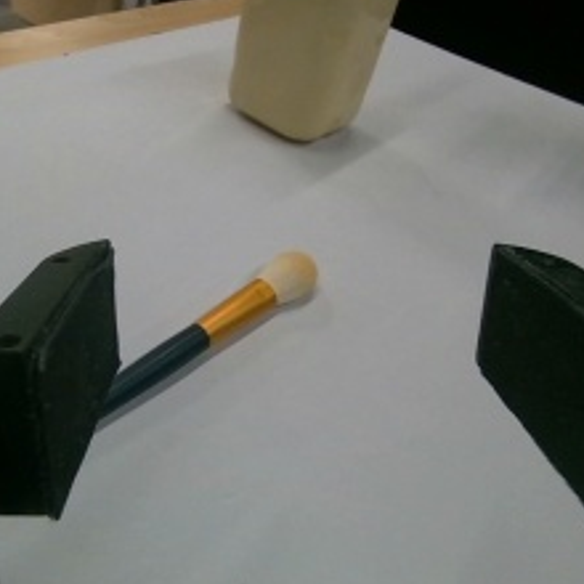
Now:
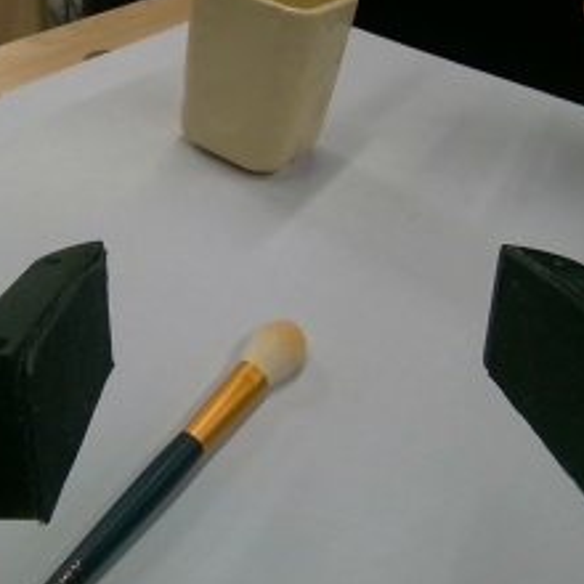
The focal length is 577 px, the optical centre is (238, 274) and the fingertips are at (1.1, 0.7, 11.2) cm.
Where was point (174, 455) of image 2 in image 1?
[182, 340]
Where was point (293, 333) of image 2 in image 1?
[306, 263]
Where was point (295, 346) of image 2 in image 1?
[307, 274]
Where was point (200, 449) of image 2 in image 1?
[207, 342]
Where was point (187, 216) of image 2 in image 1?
[223, 168]
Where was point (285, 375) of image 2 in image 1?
[294, 298]
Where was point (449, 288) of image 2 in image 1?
[463, 256]
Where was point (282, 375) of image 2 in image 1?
[292, 297]
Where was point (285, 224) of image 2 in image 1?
[314, 185]
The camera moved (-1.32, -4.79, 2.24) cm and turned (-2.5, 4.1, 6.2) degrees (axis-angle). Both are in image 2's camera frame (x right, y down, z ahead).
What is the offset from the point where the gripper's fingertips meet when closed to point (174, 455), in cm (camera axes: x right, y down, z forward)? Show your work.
Same point in image 1: (182, 340)
Lens distortion: small
With the camera's turn undone = (182, 340) rotated by (2.5, -4.1, -6.2) degrees = (147, 323)
Shift in y = 323 - 455 = -132 px
Pixels from centre = 323 - 274 = 49 px
Depth = (focal length * move down - pixels from centre * move ahead) / shift = (577 * (-4.79) - 49 * 2.24) / (-132) = (-2763.83 - 109.76) / (-132) = -2873.59 / (-132) = 21.8 cm
Right of the camera = (x - centre x) * depth / focal length = (174 - 238) * 21.8 / 577 = -2.4 cm
Down from the camera = (y - centre y) * depth / focal length = (455 - 274) * 21.8 / 577 = 6.8 cm
Offset = (right, down, depth) - fingertips = (-2.4, 6.8, 21.8) - (1.1, 0.7, 11.2) = (-3.5, 6.1, 10.6) cm
Would the fingertips close on that exact spot? no
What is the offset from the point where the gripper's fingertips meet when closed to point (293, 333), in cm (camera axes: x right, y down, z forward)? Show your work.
Same point in image 1: (306, 263)
Lens distortion: small
With the camera's turn undone = (306, 263) rotated by (2.5, -4.1, -6.2) degrees = (262, 233)
Shift in y = 233 - 333 = -100 px
Pixels from centre = 233 - 274 = -41 px
Depth = (focal length * move down - pixels from centre * move ahead) / shift = (577 * (-4.79) - (-41) * 2.24) / (-100) = (-2763.83 - (-91.84)) / (-100) = -2671.99 / (-100) = 26.7 cm
Right of the camera = (x - centre x) * depth / focal length = (293 - 238) * 26.7 / 577 = 2.5 cm
Down from the camera = (y - centre y) * depth / focal length = (333 - 274) * 26.7 / 577 = 2.7 cm
Offset = (right, down, depth) - fingertips = (2.5, 2.7, 26.7) - (1.1, 0.7, 11.2) = (1.4, 2.0, 15.5) cm
Would the fingertips close on that exact spot? no
